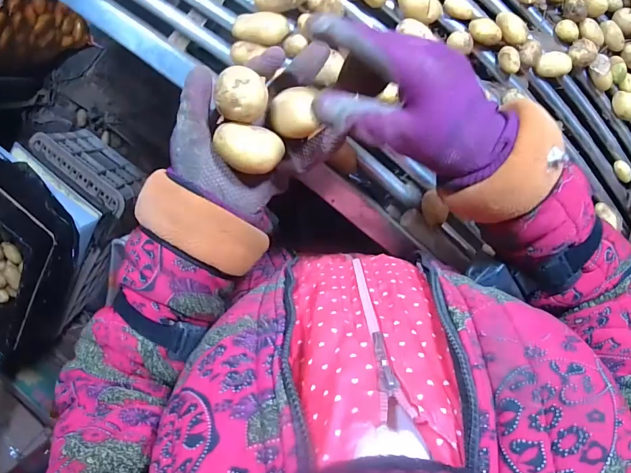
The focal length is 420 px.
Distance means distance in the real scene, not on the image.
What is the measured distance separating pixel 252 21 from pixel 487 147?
27.2cm

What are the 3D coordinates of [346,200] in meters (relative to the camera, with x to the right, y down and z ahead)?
(0.030, -0.035, 0.400)

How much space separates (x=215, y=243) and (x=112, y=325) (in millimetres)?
108

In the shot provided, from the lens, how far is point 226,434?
17.4 cm

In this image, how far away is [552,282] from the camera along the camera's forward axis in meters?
0.28

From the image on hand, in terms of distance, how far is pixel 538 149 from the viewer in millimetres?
224

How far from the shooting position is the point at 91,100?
1110mm

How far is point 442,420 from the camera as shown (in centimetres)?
16.8

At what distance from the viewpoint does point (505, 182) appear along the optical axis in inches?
9.01

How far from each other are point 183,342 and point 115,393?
0.241ft

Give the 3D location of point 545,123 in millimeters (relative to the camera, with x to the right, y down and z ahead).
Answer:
(145, -76, 231)

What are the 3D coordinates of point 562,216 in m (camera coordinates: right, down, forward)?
(0.166, -0.017, 0.245)

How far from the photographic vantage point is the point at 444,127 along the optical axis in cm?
23.4

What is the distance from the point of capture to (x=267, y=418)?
188 mm

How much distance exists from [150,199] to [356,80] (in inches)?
7.08

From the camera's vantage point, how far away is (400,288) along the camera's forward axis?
10.23 inches
